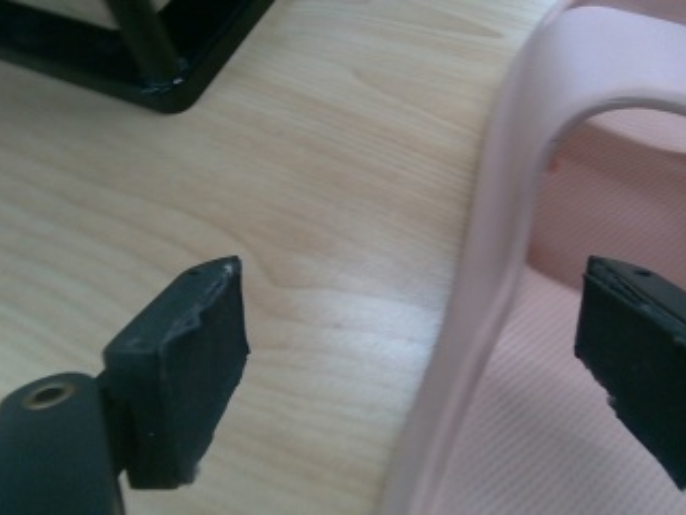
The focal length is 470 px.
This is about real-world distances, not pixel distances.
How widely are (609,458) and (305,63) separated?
0.200 metres

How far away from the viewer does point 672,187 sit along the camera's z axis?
0.165 m

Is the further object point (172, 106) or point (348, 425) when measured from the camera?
point (172, 106)

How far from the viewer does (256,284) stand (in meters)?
0.173

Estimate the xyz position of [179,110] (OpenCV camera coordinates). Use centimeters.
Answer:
(-7.3, -6.6, 21.3)

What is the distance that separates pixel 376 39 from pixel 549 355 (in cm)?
16.7

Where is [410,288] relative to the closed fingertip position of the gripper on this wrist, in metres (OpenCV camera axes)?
(0.009, 0.005, 0.056)

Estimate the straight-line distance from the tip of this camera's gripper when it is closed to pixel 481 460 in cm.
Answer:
6.4

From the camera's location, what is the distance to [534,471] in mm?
133

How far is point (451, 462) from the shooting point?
13.6cm

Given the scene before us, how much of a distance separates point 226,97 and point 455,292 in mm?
137

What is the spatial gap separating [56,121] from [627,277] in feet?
0.774

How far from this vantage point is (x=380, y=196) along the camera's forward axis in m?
0.186

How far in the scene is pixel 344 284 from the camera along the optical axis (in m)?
0.171

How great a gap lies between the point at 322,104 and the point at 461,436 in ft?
0.489

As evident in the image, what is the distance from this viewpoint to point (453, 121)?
200 millimetres

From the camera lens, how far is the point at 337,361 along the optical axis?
0.158 meters

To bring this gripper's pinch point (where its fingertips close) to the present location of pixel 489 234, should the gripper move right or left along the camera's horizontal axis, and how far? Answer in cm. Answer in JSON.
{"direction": "right", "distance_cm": 3.6}

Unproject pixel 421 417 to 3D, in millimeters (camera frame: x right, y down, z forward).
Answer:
(25, 50, 145)

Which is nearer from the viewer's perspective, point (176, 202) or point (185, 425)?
point (185, 425)

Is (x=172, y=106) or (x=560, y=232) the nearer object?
(x=560, y=232)

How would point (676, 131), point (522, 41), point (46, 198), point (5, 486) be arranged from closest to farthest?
point (5, 486), point (676, 131), point (46, 198), point (522, 41)

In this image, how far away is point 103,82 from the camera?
0.704ft

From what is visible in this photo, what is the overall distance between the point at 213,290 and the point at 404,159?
0.129 meters

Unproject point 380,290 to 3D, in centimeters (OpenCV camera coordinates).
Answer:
(1.4, 1.2, 16.8)

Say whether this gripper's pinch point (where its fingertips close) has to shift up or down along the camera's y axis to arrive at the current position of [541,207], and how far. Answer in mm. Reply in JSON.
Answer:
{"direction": "up", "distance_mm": 25}

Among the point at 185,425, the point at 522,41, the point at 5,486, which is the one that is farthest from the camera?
the point at 522,41
